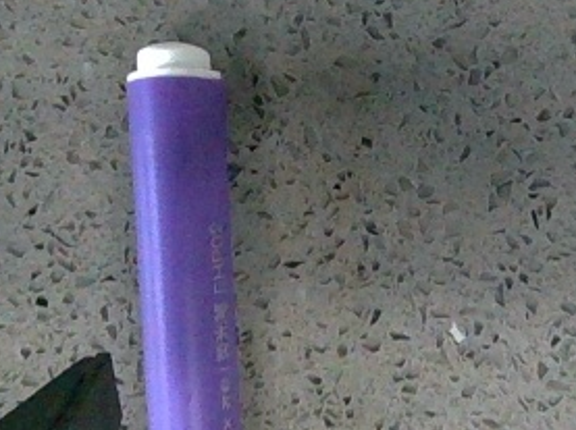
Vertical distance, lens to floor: 14.6 cm.
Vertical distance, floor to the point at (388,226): 0.0 cm.
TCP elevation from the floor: 4.4 cm.
